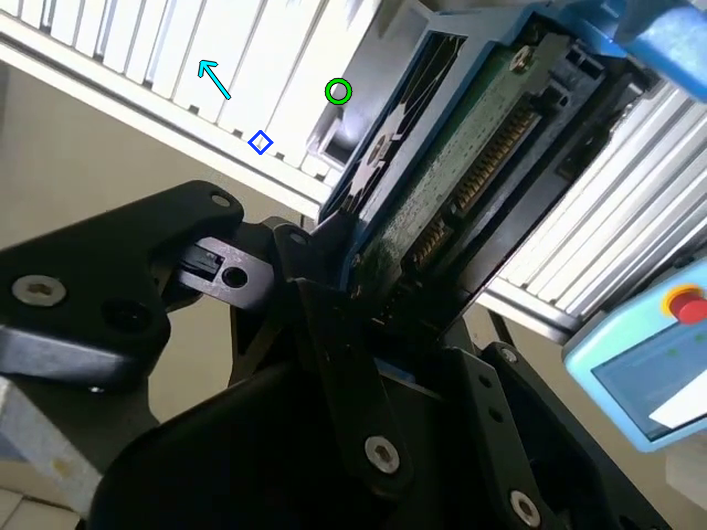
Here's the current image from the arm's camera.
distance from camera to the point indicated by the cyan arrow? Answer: around 13.8 inches
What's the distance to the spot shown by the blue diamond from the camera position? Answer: around 15.1 inches
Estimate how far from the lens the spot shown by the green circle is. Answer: around 13.9 inches
